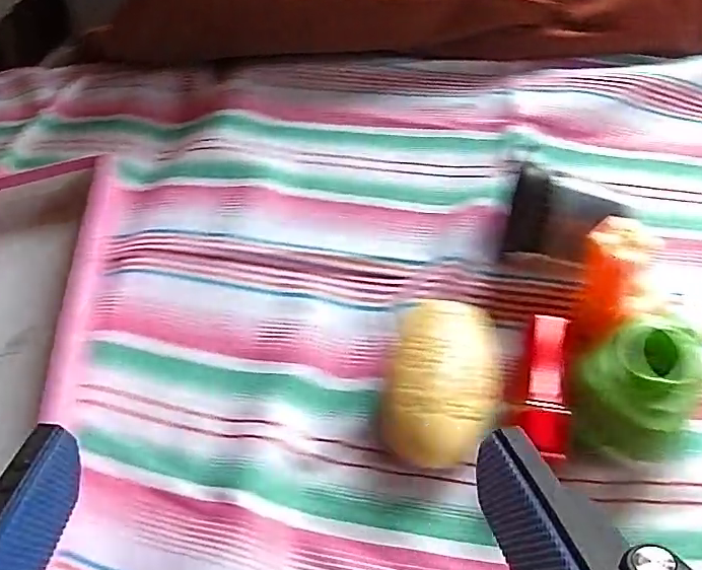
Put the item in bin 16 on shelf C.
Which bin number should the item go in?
The item should go in bin 16.
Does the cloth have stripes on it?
Yes, it has stripes.
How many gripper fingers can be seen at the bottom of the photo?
There are two gripper fingers.
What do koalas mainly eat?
Koalas mainly eat eucalyptus leaves.
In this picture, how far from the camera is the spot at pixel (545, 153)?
~0.351 metres
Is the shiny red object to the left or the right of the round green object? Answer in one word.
Left
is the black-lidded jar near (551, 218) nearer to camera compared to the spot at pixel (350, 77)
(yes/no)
yes
